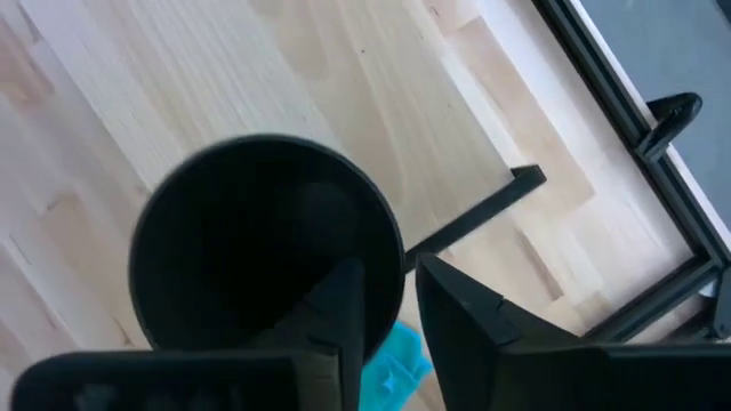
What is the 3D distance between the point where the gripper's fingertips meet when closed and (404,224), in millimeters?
130

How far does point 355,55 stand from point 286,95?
51 mm

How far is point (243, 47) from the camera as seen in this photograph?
0.752ft

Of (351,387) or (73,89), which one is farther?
(73,89)

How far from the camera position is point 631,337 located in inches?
16.43

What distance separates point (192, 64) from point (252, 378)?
24.0cm

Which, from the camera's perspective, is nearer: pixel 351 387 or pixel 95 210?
pixel 351 387

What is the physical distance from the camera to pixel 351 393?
73 millimetres

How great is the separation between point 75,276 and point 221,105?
29.9 centimetres

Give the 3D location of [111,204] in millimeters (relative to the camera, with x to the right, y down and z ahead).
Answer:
(-261, -2, 380)

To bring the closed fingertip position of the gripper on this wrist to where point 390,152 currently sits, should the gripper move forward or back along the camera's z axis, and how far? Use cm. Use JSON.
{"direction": "forward", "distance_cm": 12.8}

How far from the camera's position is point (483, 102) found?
0.391 m

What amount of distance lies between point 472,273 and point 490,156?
0.205m

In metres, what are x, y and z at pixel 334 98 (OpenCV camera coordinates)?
(-0.019, -0.068, 0.235)

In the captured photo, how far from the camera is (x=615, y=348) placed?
1.51 inches

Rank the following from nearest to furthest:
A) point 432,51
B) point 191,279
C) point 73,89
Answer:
point 191,279 < point 432,51 < point 73,89

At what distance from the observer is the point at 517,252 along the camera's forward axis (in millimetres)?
413

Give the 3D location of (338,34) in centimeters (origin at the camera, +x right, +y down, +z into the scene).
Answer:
(-1.6, -10.9, 23.3)

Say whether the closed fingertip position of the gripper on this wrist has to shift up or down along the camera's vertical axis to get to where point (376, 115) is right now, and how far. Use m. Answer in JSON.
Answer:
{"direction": "up", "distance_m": 0.076}

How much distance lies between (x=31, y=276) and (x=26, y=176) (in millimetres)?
104

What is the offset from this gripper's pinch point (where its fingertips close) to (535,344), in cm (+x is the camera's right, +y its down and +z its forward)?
(1.7, 0.4, -4.9)

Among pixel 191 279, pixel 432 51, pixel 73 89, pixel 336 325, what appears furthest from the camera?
pixel 73 89

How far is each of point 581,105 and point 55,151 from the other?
1.824 ft

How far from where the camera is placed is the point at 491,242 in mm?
410

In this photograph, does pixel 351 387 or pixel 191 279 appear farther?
pixel 191 279

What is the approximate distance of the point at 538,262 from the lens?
16.36 inches

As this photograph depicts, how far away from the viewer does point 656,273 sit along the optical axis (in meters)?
0.434
